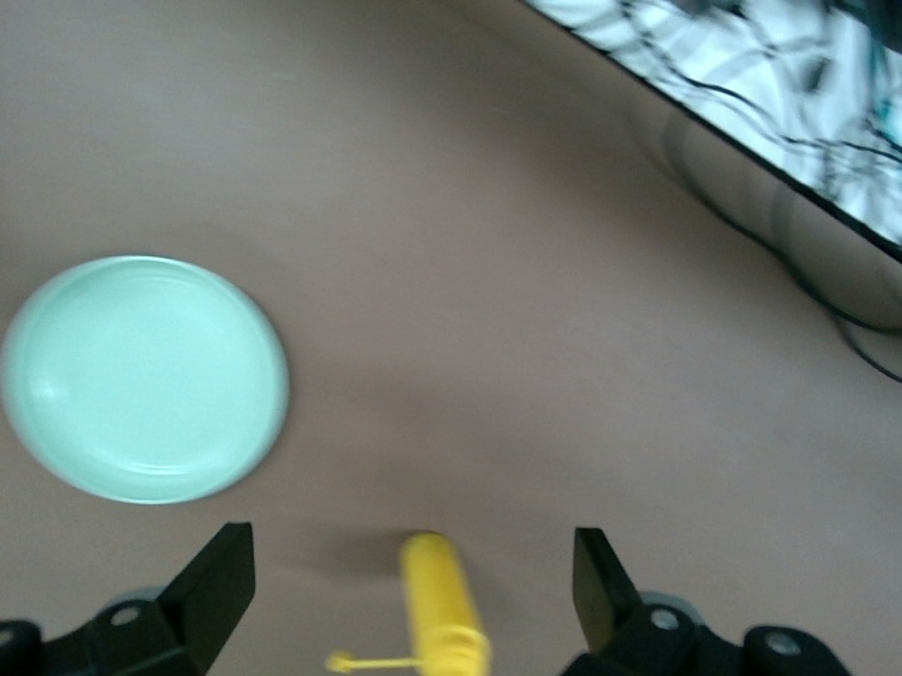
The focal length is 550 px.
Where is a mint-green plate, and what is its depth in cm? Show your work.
Position in the image: (145, 372)
Opposite edges: (145, 257), (145, 502)
Size in the image = 502 − 257 = 245 px
True size ≈ 19.8 cm
Depth = focal length × true size ÷ size in the image = 550 × 19.8 ÷ 245 = 44.4 cm
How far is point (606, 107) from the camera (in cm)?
48.0
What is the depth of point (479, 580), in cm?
52.4
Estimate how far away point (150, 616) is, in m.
0.11
